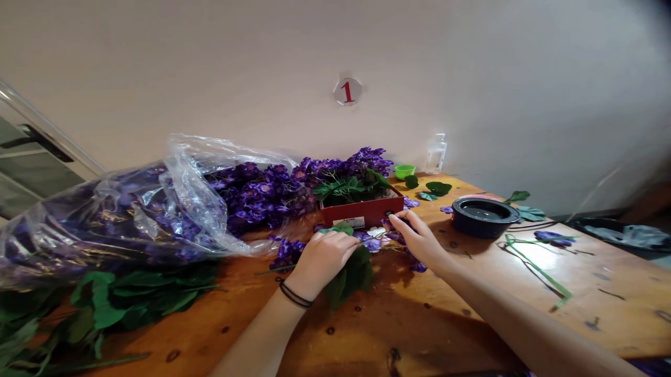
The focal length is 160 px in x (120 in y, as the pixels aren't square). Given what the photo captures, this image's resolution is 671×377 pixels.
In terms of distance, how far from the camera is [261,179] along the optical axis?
60.2cm

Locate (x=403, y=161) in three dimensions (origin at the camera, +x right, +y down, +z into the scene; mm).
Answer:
(321, -172, 763)

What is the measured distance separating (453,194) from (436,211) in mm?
151

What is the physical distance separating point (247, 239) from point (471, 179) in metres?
1.06

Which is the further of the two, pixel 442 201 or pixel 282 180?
pixel 282 180

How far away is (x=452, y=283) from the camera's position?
224 millimetres

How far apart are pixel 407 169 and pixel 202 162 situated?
731mm

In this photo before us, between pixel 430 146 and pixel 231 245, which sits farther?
pixel 430 146

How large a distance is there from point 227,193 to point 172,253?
27.0 centimetres

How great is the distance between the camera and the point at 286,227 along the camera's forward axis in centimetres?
47.9

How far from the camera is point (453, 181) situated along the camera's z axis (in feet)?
2.18

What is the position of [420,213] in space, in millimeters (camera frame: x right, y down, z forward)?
(257, 96, 493)

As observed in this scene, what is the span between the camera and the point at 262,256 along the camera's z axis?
0.39m

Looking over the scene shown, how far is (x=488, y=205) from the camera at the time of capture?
15.12 inches

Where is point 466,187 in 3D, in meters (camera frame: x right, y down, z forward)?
(0.476, -0.005, 0.596)

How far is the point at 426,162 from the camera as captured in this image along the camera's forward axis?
2.382ft

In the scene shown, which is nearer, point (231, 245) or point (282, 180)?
point (231, 245)

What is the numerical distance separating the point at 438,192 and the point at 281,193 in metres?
0.56

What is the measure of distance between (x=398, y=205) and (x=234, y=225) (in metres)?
0.42

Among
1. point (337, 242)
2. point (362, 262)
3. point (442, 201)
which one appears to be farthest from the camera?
point (442, 201)

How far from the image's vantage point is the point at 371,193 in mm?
505

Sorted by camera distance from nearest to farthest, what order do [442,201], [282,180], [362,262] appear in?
[362,262], [442,201], [282,180]

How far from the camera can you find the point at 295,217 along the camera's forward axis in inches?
20.04
